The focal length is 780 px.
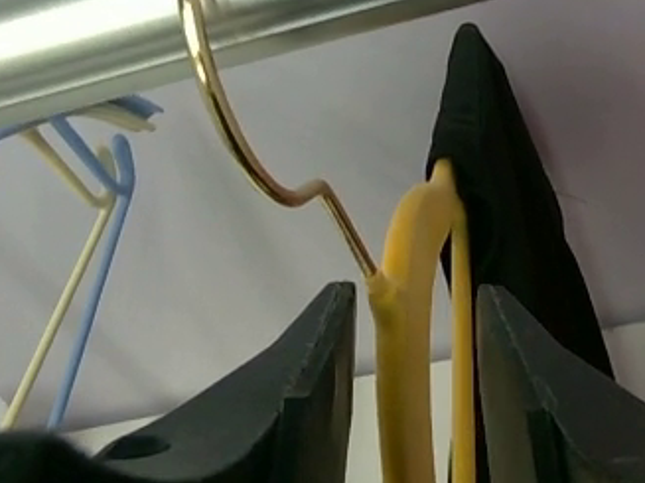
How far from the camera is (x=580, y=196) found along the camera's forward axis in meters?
0.492

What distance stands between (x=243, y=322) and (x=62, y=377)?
0.171m

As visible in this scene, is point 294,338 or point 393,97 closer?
point 294,338

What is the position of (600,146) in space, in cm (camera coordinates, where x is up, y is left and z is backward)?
(5.8, -17.0, -45.5)

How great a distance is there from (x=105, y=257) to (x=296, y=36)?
0.449m

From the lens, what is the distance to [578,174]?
18.71 inches

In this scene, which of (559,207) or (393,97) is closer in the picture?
(393,97)

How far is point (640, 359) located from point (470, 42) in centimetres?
34.3

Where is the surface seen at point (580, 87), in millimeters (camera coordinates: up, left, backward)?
(87, -145, -417)

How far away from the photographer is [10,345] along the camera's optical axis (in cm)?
64.3

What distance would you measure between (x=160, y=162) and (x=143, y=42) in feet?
1.225

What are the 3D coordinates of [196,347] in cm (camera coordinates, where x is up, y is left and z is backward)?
(-8.6, 10.0, -65.1)

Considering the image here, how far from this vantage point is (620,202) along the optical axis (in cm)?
49.5

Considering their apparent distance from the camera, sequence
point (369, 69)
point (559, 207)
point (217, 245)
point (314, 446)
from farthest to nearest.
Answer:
point (217, 245)
point (559, 207)
point (369, 69)
point (314, 446)

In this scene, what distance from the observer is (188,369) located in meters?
0.679

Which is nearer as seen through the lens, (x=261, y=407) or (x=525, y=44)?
(x=261, y=407)

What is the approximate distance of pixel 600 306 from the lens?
59.9cm

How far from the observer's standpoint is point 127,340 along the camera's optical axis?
641mm

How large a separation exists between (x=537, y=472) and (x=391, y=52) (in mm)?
350

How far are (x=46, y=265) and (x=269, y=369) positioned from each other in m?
0.490

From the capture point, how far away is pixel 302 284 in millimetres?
576

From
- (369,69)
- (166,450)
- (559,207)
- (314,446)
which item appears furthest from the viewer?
(559,207)

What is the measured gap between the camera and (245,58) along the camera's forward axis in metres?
0.110
